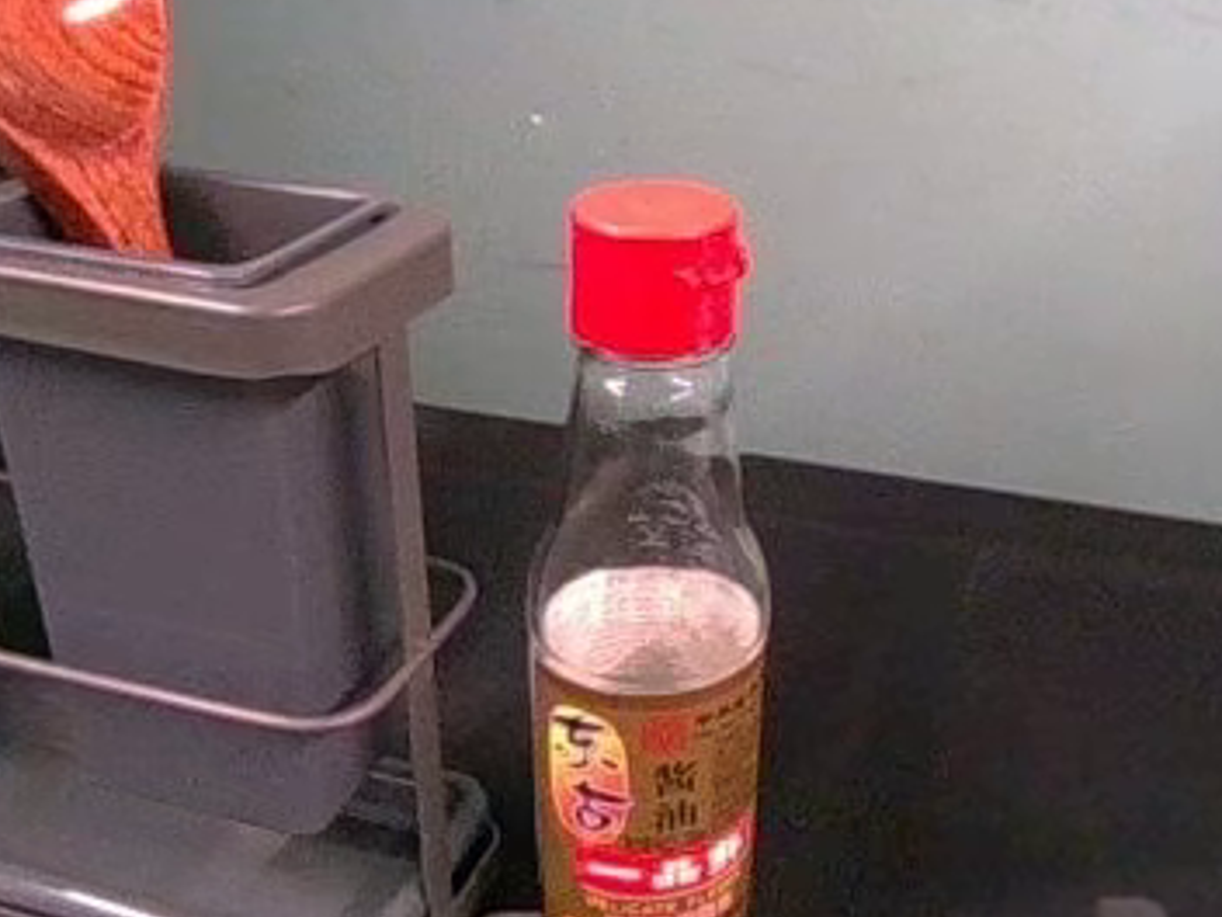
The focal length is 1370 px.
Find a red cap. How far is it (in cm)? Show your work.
Position in the image: (654, 251)
Edge pixels: (574, 269), (748, 269)
Size in pixels = 748 - 574 = 174 px
Actual size ≈ 3.0 cm
Distance = focal length * actual size / size in pixels = 1370 * 3.0 / 174 = 23.6 cm
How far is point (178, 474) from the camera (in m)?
0.239
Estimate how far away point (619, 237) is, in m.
0.226
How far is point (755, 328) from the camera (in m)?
0.830
